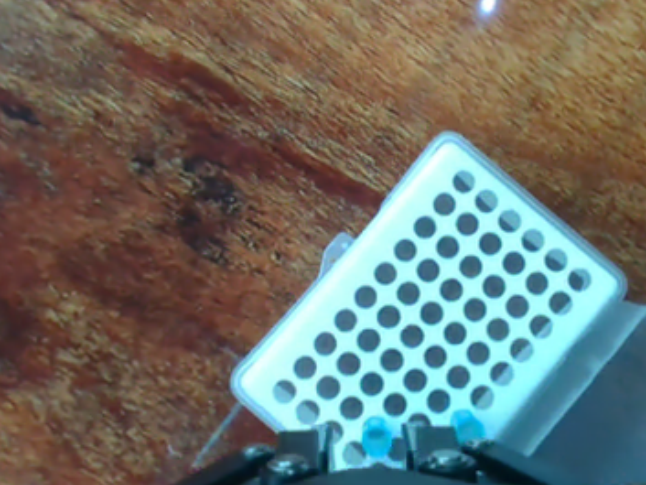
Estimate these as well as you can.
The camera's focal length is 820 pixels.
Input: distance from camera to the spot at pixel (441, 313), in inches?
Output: roughly 11.1 in
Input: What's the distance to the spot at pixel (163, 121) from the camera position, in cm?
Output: roughly 34.9 cm
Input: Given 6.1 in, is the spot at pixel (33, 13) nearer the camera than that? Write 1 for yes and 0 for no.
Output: 0
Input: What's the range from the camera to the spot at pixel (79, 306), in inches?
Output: roughly 13.6 in
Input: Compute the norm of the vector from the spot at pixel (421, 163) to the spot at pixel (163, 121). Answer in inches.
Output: roughly 4.7 in
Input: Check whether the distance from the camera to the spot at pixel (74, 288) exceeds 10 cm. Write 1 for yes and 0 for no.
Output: 1
